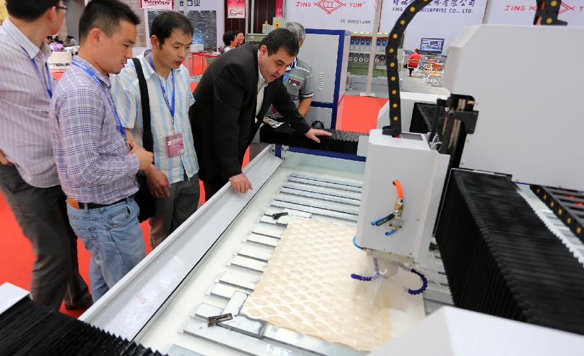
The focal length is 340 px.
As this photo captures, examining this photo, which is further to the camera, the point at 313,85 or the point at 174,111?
the point at 313,85

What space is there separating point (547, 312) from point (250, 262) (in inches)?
39.9

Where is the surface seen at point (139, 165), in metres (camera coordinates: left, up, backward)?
(0.58, 0.05, -1.30)

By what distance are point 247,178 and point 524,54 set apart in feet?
4.45

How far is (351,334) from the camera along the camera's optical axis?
3.51 ft

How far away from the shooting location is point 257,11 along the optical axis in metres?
11.1

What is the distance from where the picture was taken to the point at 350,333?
1.07m

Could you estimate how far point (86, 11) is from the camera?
1.17 m

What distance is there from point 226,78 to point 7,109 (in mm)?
923

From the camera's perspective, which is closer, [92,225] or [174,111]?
[92,225]

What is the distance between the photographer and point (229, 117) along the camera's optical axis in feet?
5.86

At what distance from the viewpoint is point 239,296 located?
117 centimetres

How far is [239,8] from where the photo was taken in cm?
983

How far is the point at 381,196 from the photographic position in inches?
43.7

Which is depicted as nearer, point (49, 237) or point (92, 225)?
point (92, 225)

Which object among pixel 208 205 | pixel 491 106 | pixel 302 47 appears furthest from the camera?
pixel 302 47

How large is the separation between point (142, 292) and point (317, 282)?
23.8 inches

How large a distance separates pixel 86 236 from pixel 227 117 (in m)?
0.85

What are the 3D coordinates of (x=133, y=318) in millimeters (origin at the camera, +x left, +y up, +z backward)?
(454, -403, -988)

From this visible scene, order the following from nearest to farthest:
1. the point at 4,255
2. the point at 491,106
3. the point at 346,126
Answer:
the point at 491,106
the point at 4,255
the point at 346,126

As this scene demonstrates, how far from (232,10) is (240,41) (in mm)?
4450

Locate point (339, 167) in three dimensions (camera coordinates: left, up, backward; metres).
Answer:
(-0.32, 0.07, -2.33)

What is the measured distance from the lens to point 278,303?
115 centimetres
